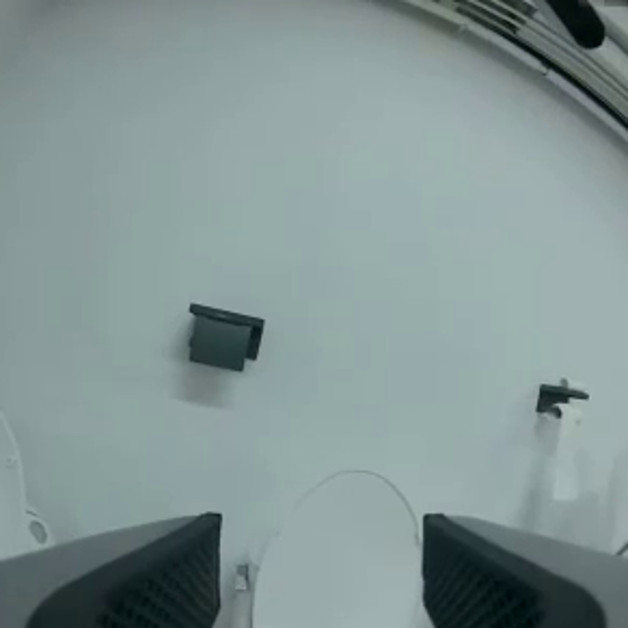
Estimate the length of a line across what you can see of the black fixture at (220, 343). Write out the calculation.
True size ≈ 12.4 cm
Edge pixels: (216, 364), (228, 312)
Apparent size = √((228 - 216)² + (364 - 312)²) = 53 px
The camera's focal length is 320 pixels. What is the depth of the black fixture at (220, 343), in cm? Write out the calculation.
Distance from the camera = focal length × true size / apparent size = 320 × 12.4 / 53 = 74.9 cm
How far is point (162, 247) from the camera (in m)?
0.786
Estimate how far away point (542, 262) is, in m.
1.012
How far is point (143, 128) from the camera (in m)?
0.762
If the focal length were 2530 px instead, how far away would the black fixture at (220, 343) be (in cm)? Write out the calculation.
Distance from the camera = focal length × true size / apparent size = 2530 × 12.4 / 53 = 591.9 cm
